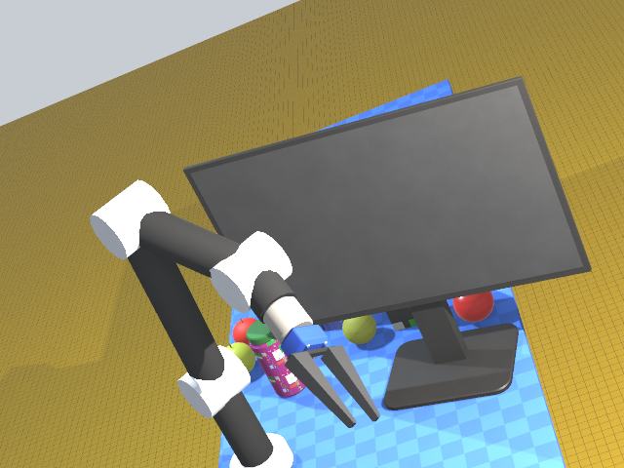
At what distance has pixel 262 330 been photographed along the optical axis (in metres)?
2.003

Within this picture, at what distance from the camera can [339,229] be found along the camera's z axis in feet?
5.951

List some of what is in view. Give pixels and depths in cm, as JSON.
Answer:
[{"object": "jar", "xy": [272, 360], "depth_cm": 200.6}]

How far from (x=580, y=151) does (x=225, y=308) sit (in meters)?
1.315

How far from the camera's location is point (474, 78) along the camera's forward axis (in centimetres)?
471.2

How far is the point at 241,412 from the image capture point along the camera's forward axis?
71.95 inches

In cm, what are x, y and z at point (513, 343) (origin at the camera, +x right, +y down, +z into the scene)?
(33.0, 18.0, 190.3)

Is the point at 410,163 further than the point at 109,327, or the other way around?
the point at 109,327

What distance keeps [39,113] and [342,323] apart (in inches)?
194.88

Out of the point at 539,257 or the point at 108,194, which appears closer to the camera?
the point at 539,257

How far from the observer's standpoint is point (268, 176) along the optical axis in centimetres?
178.7

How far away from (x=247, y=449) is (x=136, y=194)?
1.592 feet

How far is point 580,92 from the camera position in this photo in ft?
13.916

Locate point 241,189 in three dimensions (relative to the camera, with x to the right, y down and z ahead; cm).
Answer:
(-11.0, -6.9, 181.3)

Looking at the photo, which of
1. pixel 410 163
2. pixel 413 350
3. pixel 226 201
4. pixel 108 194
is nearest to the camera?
pixel 410 163

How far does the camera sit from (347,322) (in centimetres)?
207.5

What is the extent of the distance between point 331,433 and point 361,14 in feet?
13.907

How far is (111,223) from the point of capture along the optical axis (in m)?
1.590
